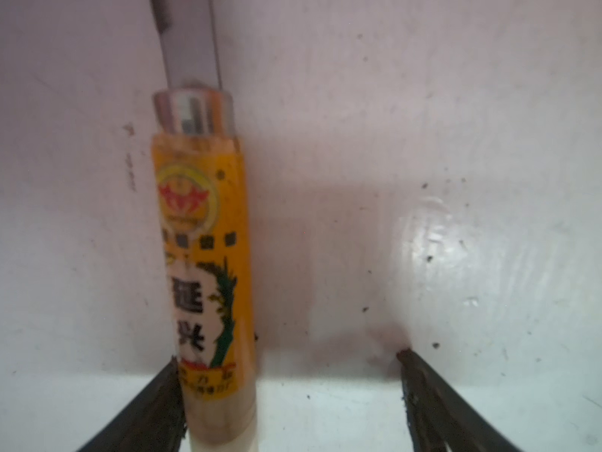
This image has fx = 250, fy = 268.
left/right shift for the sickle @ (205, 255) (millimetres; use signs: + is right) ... -22
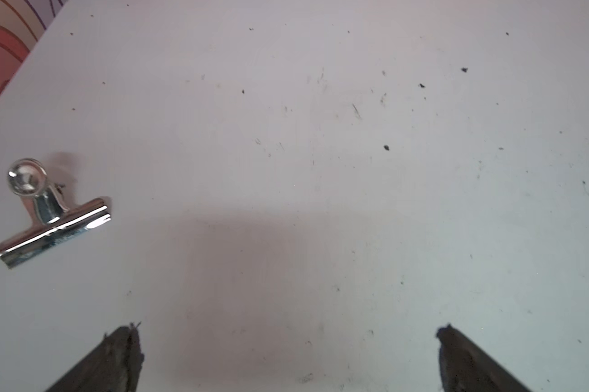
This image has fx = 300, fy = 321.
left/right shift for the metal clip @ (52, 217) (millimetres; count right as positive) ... -147
